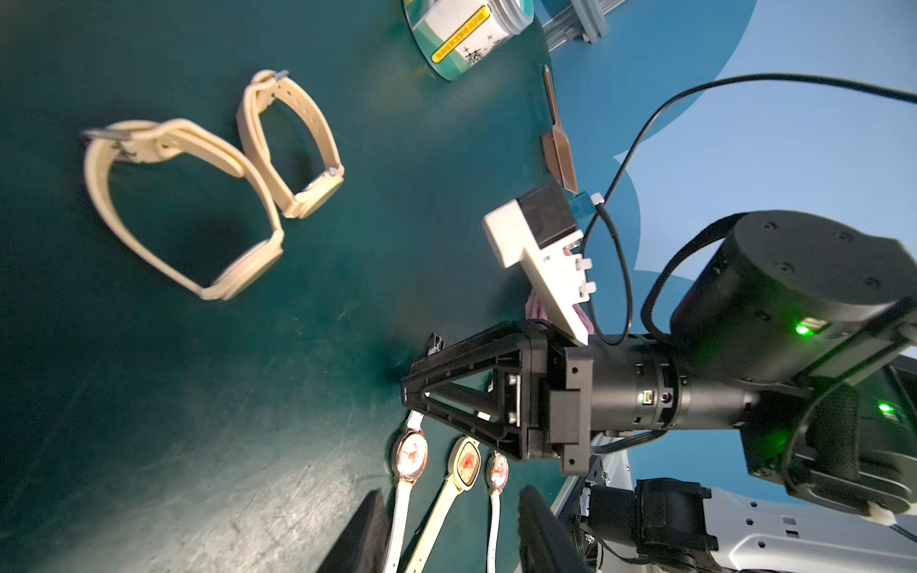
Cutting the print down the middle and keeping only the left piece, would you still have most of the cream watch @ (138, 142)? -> yes
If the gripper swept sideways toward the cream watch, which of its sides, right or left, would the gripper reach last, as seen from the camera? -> left
